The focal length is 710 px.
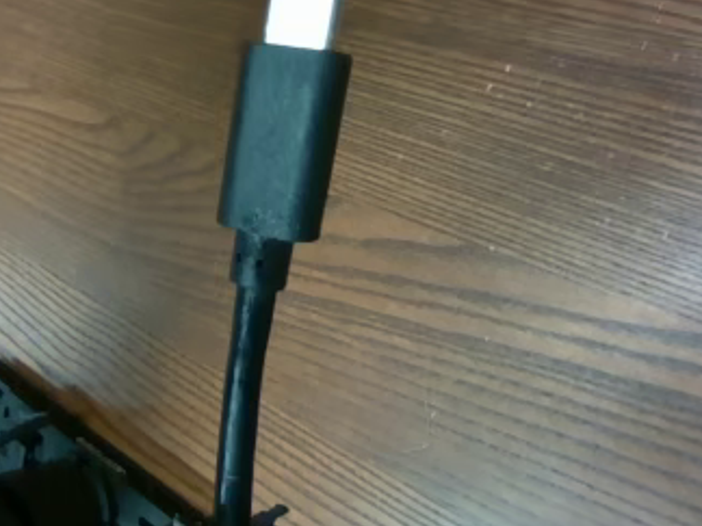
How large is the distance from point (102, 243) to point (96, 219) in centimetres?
1.8

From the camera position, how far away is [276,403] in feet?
1.26

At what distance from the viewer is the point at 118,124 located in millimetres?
447

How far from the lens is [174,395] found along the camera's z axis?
0.42m

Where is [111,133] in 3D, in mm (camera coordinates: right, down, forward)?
(-158, -86, 450)

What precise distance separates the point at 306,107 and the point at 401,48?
0.29 metres

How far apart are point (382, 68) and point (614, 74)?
106 millimetres

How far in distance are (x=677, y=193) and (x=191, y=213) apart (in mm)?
251

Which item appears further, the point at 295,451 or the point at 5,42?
the point at 5,42

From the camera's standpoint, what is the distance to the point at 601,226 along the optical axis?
1.024ft

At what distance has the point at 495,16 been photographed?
1.104ft

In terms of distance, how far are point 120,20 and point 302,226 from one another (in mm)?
422

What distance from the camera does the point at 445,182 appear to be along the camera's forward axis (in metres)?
0.34

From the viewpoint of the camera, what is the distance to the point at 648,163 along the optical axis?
305 mm

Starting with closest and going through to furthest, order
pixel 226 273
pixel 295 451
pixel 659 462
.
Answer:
pixel 659 462, pixel 295 451, pixel 226 273

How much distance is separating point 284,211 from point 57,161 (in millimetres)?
445

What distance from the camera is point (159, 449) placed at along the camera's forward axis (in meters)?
0.42

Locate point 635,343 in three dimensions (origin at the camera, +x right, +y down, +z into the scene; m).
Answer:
(0.114, 0.033, 0.304)

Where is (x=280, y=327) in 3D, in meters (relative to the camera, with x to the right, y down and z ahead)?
(-0.039, 0.036, 0.384)

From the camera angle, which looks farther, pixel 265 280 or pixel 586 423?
pixel 586 423

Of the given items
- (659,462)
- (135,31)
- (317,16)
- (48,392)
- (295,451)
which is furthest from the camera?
(48,392)

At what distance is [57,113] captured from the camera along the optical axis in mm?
476

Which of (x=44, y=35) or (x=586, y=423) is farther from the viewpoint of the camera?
(x=44, y=35)
